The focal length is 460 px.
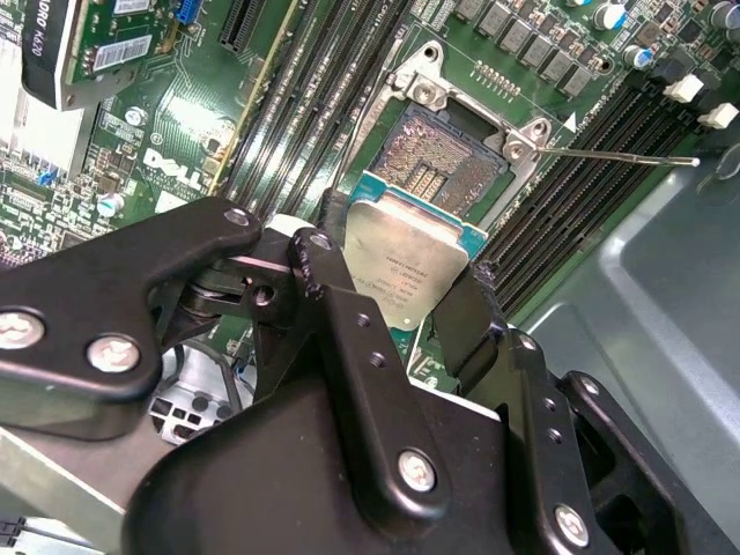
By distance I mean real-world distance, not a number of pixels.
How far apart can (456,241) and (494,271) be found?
0.297 ft

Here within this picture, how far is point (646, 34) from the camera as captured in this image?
0.560ft

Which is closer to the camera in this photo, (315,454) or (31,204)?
(315,454)

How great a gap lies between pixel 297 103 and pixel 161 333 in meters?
0.125

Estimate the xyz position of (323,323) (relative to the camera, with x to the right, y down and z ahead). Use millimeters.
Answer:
(-8, 9, 84)

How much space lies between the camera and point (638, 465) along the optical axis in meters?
0.092

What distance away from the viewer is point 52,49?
4.50 inches

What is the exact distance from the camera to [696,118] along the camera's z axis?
0.178 m

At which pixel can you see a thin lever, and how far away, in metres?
[614, 156], 0.151 metres

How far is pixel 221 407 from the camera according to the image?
0.305 m

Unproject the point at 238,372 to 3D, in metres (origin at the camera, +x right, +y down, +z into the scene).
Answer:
(-0.070, 0.053, 0.247)

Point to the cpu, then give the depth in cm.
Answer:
(411, 249), 14.3 cm

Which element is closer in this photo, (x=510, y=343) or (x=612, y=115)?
(x=510, y=343)

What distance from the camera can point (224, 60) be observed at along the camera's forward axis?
0.179 meters

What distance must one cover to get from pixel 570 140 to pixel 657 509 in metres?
0.152

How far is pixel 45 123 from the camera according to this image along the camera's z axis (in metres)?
0.183

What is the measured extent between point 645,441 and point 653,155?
0.141 metres

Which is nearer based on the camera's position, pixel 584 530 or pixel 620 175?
pixel 584 530

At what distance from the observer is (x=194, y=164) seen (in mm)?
202
